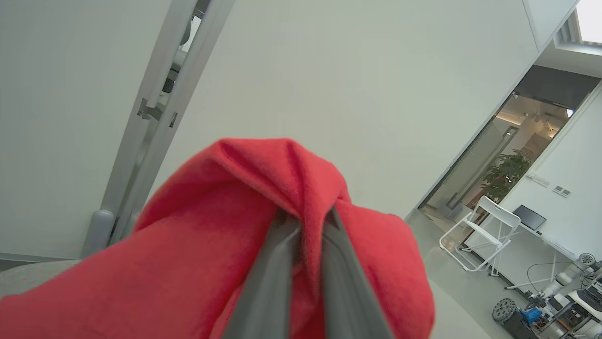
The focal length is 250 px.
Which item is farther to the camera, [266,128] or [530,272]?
[530,272]

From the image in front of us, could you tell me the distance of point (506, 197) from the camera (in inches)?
122.38

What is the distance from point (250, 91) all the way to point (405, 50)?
1.372 feet

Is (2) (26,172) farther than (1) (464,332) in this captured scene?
No

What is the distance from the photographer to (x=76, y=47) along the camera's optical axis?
0.37m

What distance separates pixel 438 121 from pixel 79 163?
99.1 centimetres

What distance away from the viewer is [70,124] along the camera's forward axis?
0.42 meters

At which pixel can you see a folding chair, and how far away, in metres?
(478, 231), 2.603 metres

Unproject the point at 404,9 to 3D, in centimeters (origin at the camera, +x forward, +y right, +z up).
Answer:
(57.4, 24.5, 37.7)

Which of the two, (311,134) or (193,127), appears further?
(311,134)

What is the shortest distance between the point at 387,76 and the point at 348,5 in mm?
216

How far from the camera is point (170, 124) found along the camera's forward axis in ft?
1.62

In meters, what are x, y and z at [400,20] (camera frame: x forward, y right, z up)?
(0.586, 0.240, 0.356)

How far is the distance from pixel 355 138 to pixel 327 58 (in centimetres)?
24.6

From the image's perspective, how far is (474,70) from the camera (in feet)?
2.59

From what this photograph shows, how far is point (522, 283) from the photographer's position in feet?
8.60

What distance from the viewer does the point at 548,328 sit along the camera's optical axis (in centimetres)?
149.2

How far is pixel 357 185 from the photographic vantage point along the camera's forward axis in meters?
0.83
